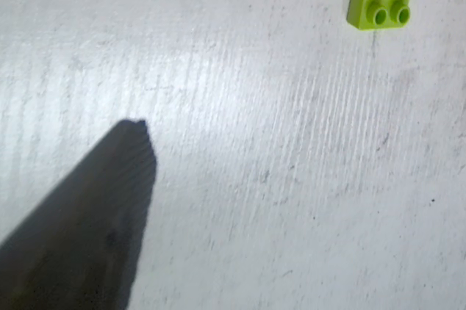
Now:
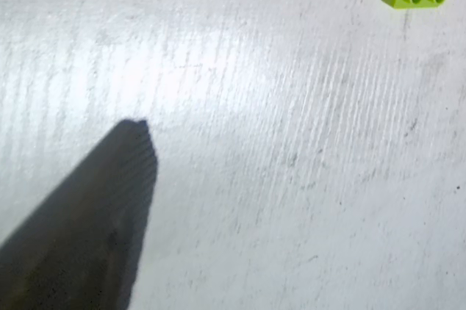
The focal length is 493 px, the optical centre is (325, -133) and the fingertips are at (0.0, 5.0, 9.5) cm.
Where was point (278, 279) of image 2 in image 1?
[253, 295]
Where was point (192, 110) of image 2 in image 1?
[164, 130]
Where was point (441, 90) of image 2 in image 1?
[412, 105]
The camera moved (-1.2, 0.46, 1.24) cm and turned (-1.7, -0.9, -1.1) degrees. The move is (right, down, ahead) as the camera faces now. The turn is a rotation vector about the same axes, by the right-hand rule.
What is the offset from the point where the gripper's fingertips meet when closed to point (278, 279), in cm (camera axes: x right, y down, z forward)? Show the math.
Same point in image 1: (253, 295)
Lens distortion: small
Without the rotation = (253, 295) rotated by (1.7, 0.9, 1.1) degrees = (255, 268)
Shift in x = 255 - 278 = -23 px
Pixels from centre = 255 - 325 = -70 px
Depth = (focal length * move right - pixels from centre * move ahead) / shift = (493 * (-1.2) - (-70) * 1.24) / (-23) = (-591.6 - (-86.8)) / (-23) = -504.8 / (-23) = 21.9 cm
Right of the camera: about -2.1 cm
Down from the camera: about 17.2 cm
Offset = (right, down, depth) - fingertips = (-2.1, 17.2, 21.9) - (0.0, 5.0, 9.5) = (-2.1, 12.2, 12.4) cm
Between the fingers? no
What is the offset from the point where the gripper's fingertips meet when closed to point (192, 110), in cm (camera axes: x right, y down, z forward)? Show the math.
Same point in image 1: (164, 130)
Lens distortion: small
Without the rotation = (164, 130) rotated by (1.7, 0.9, 1.1) degrees = (170, 107)
Shift in x = 170 - 192 = -22 px
Pixels from centre = 170 - 325 = -155 px
Depth = (focal length * move right - pixels from centre * move ahead) / shift = (493 * (-1.2) - (-155) * 1.24) / (-22) = (-591.6 - (-192.2)) / (-22) = -399.4 / (-22) = 18.2 cm
Right of the camera: about -4.9 cm
Down from the camera: about 8.4 cm
Offset = (right, down, depth) - fingertips = (-4.9, 8.4, 18.2) - (0.0, 5.0, 9.5) = (-4.9, 3.4, 8.7) cm
Between the fingers? no
